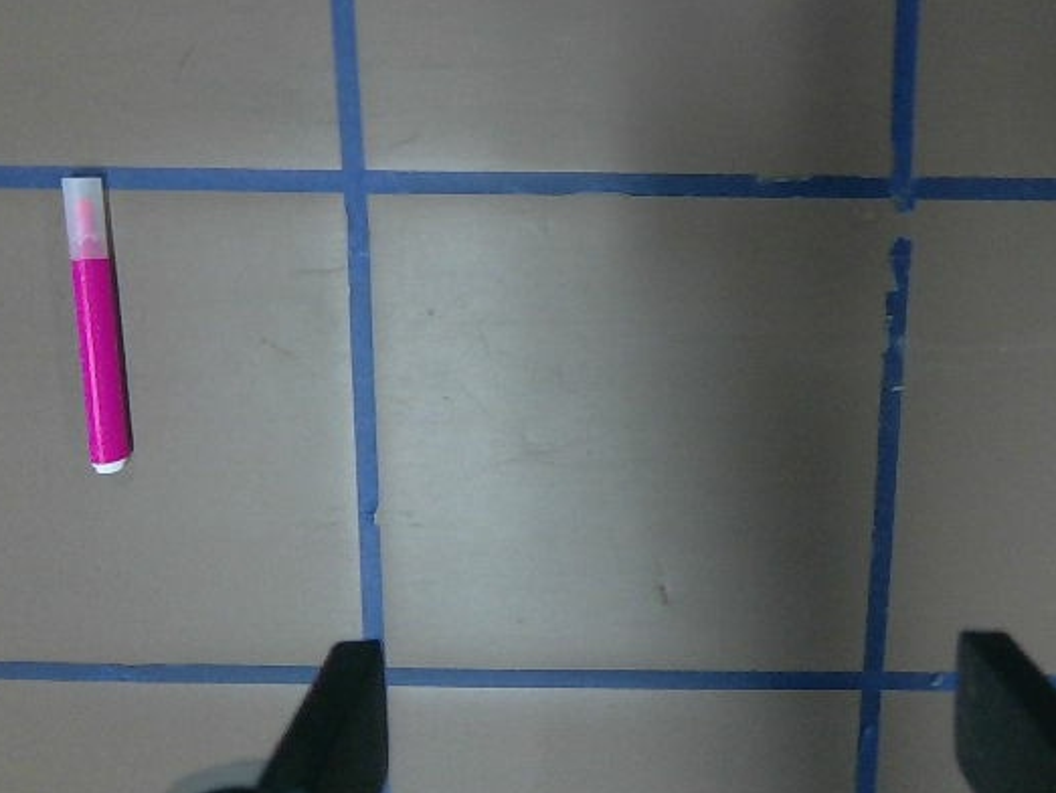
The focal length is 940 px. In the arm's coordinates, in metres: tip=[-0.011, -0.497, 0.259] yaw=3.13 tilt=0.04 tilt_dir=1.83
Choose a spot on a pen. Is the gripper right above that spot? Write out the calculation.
Pen: pixel (85, 199)
Going straight down, the gripper lands at: (617, 357)
Offset right in the picture ≈ -0.231 m
Offset up in the picture ≈ 0.078 m
Picture right, in the arm's axes = (cos(yaw), sin(yaw)) = (cos(3.13), sin(3.13)) = (-1.000, 0.012)
Picture up, in the arm's axes = (-sin(yaw), cos(yaw)) = (-0.012, -1.000)
Move = offset right × picture right + offset up × picture up = -0.231 × (-1.000, 0.012) + 0.078 × (-0.012, -1.000) = (0.230, -0.081) m
New position = tip + move = (-0.011, -0.497) + (0.230, -0.081) = (0.219, -0.578) m
Distance to move = √(0.230² + (-0.081)²) = 0.244 m
Lined up (within 0.02 m)? 0.244 ≥ 0.02, so no
